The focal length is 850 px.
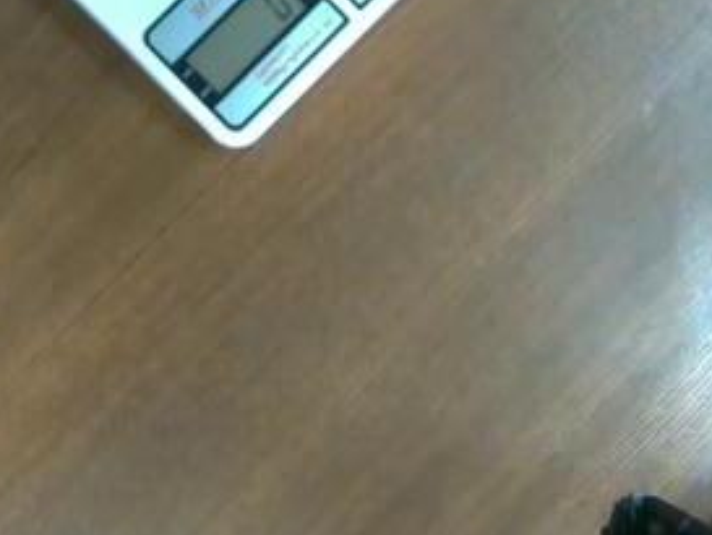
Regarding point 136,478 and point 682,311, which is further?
point 682,311

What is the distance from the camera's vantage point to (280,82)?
34.6 centimetres

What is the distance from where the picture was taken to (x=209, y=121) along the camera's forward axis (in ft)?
1.12

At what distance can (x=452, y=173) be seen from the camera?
37.4cm

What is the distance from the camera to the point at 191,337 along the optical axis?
352mm

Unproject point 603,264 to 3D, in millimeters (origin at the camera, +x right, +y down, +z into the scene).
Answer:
(104, -2, 384)

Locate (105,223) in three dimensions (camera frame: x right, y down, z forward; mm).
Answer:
(-106, -19, 347)

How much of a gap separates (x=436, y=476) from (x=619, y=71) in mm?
192

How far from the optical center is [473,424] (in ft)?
1.22

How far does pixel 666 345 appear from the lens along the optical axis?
387 millimetres

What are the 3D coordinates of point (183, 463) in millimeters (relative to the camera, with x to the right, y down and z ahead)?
(-72, 82, 350)

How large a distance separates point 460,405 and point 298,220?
0.340 feet

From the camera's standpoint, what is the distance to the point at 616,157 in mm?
386

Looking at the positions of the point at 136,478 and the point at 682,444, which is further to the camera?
the point at 682,444

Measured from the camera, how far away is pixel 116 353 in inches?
13.65

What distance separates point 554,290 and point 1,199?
23.9 cm

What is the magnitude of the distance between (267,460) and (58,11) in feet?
0.69

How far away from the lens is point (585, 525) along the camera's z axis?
379 mm

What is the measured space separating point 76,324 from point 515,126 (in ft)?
0.68

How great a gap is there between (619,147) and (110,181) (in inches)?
8.66
